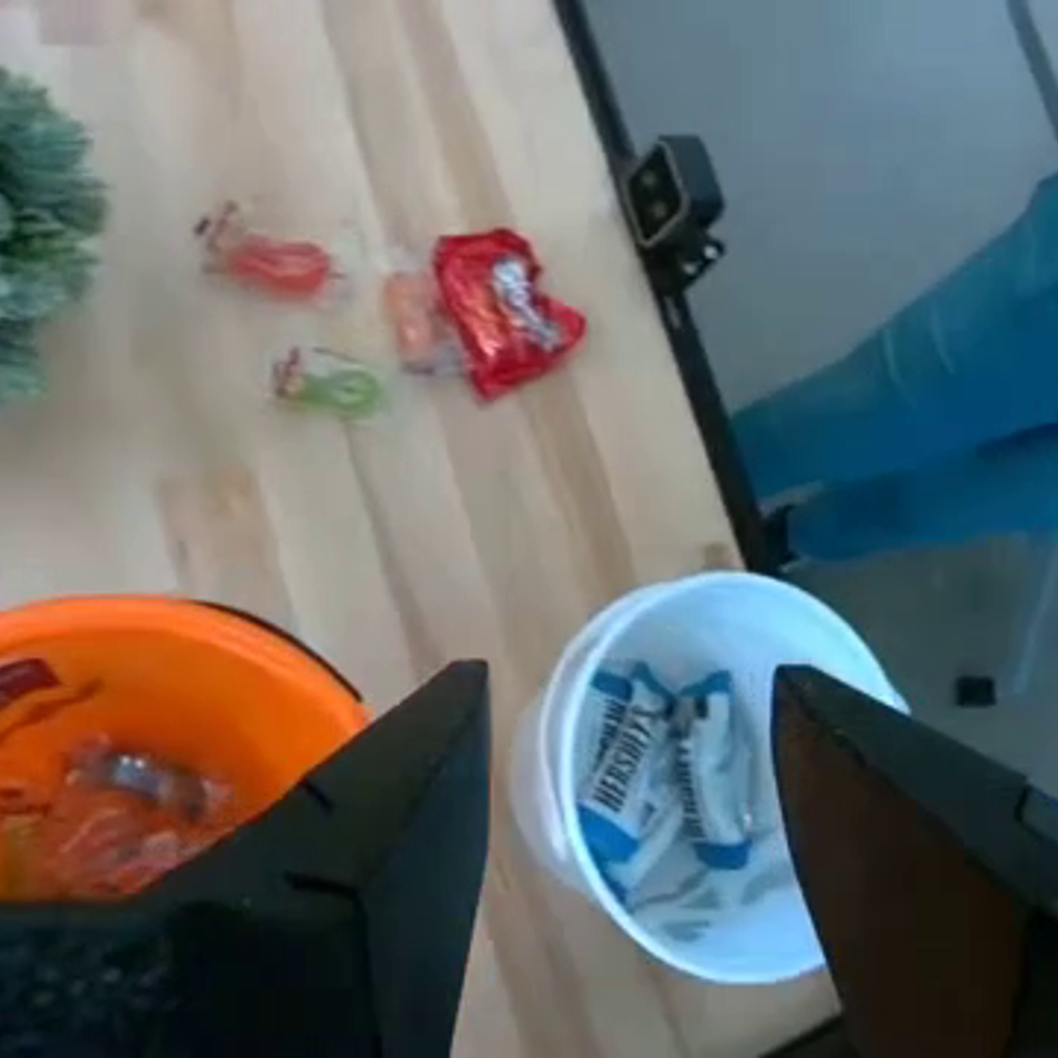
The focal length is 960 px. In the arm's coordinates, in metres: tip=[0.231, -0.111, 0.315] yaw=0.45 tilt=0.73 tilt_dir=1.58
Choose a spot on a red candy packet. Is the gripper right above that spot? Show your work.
Red candy packet: pixel (518, 327)
Going straight down, the gripper lands at: (303, 798)
Error right in the picture ≈ 0.085 m
Error up in the picture ≈ 0.223 m
Picture right, in the arm's axes = (cos(yaw), sin(yaw)) = (cos(0.45), sin(0.45)) = (0.900, 0.435)
Picture up, in the arm's axes = (-sin(yaw), cos(yaw)) = (-0.435, 0.900)
Move = error right × picture right + error up × picture up = 0.085 × (0.900, 0.435) + 0.223 × (-0.435, 0.900) = (-0.021, 0.238) m
New position = tip + move = (0.231, -0.111) + (-0.021, 0.238) = (0.210, 0.127) m
Length of the move = √((-0.021)² + 0.238²) = 0.239 m
Lined up (within 0.02 m)? 0.239 ≥ 0.02, so no
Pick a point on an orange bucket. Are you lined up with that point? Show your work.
Orange bucket: pixel (171, 677)
Going straight down, the gripper lands at: (303, 798)
Error right in the picture ≈ -0.055 m
Error up in the picture ≈ 0.035 m
Picture right, in the arm's axes = (cos(yaw), sin(yaw)) = (cos(0.45), sin(0.45)) = (0.900, 0.435)
Picture up, in the arm's axes = (-sin(yaw), cos(yaw)) = (-0.435, 0.900)
Move = error right × picture right + error up × picture up = -0.055 × (0.900, 0.435) + 0.035 × (-0.435, 0.900) = (-0.065, 0.008) m
New position = tip + move = (0.231, -0.111) + (-0.065, 0.008) = (0.166, -0.103) m
Length of the move = √((-0.065)² + 0.008²) = 0.065 m
Lined up (within 0.02 m)? 0.065 ≥ 0.02, so no
